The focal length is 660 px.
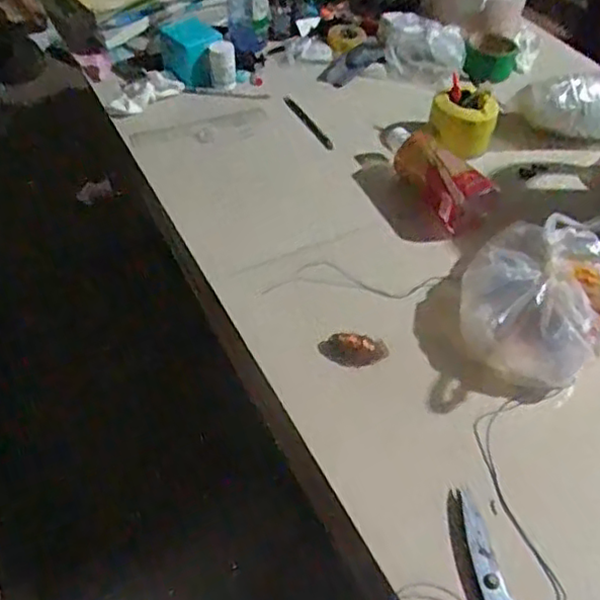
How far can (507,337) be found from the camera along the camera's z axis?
0.659 metres

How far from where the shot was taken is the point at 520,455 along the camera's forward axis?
612 millimetres

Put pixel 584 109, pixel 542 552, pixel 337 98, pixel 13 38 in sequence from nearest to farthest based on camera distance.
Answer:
1. pixel 542 552
2. pixel 584 109
3. pixel 337 98
4. pixel 13 38

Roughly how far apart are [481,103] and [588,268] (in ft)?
1.052

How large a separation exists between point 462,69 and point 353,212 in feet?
1.299

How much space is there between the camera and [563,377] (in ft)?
2.106

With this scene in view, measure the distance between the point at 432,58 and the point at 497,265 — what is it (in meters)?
0.485

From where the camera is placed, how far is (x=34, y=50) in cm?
168.7

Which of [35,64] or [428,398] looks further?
[35,64]

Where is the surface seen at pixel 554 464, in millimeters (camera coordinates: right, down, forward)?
(231, 150, 605)

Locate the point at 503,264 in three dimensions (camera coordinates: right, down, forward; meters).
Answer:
(0.216, -0.038, 0.704)

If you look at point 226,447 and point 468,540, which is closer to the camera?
point 468,540

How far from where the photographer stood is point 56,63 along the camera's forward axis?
67.09 inches

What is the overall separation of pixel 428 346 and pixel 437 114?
350mm

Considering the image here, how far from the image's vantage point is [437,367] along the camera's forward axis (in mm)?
675

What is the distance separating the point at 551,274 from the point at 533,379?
10.9 cm

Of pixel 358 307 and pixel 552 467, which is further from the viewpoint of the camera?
pixel 358 307

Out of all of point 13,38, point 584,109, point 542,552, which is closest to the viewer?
point 542,552

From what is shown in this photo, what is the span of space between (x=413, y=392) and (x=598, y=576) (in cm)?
22.1

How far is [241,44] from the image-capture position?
1.058m

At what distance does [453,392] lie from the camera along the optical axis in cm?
65.7

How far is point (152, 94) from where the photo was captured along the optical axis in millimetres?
974

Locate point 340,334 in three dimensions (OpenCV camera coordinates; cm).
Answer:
(4.2, 3.6, 69.3)
